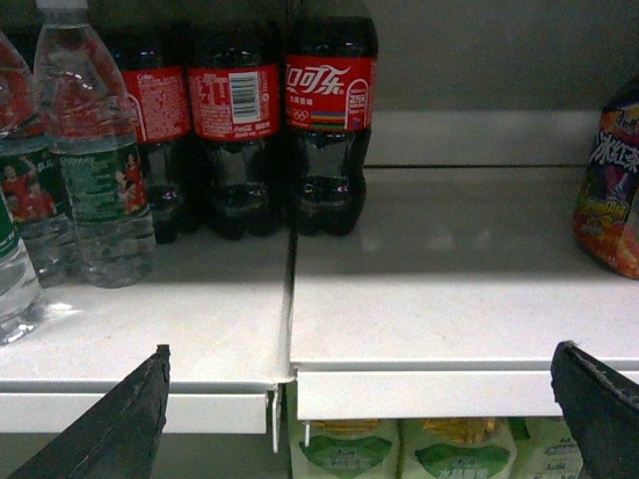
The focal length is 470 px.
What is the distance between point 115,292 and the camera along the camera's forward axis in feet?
1.237

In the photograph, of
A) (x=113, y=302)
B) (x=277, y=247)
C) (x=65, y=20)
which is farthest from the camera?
(x=277, y=247)

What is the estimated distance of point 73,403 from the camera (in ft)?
0.946

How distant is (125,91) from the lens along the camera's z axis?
34.6cm

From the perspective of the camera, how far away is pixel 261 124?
40.3 centimetres

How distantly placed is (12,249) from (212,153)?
0.174 m

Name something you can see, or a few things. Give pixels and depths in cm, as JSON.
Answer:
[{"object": "colourful bag", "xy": [629, 193], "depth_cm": 36.5}]

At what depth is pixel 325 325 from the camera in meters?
0.327

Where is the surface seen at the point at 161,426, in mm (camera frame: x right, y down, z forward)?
(-33, 40, 96)

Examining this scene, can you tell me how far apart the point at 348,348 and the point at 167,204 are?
22.8cm

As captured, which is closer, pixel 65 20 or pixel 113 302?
pixel 65 20

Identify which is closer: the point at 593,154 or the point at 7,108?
the point at 7,108

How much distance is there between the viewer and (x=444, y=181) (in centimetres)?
57.8

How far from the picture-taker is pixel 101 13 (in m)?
0.373

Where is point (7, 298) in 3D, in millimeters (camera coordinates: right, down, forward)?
(-212, 40, 308)

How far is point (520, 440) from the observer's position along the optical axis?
1.354ft

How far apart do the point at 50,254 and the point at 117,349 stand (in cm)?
11.5

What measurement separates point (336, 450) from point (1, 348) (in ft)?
0.872
